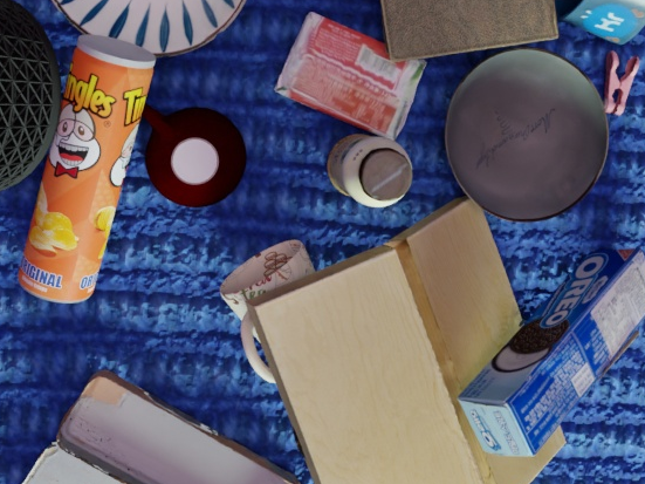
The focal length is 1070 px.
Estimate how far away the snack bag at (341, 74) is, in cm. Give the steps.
Opposite edges: (289, 50), (412, 103)
Physical size across the line of sight ≈ 11.6 cm
Size in pixels = √((412 - 289)² + (103 - 50)²) = 134 px
Distance = focal length × physical size / size in pixels = 1070 × 11.6 / 134 = 92.6 cm
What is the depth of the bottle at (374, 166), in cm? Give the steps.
Opposite edges: (326, 170), (412, 170)
Physical size across the line of sight ≈ 7.0 cm
Size in pixels = 412 - 326 = 86 px
Distance = focal length × physical size / size in pixels = 1070 × 7.0 / 86 = 87.1 cm
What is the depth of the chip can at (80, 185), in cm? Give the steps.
Opposite edges: (117, 38), (51, 302)
Physical size across the line of sight ≈ 21.9 cm
Size in pixels = √((117 - 51)² + (302 - 38)²) = 272 px
Distance = focal length × physical size / size in pixels = 1070 × 21.9 / 272 = 86.2 cm
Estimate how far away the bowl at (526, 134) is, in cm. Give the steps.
Opposite edges: (526, 47), (526, 221)
Physical size across the line of sight ≈ 15.4 cm
Size in pixels = 221 - 47 = 174 px
Distance = focal length × physical size / size in pixels = 1070 × 15.4 / 174 = 94.7 cm
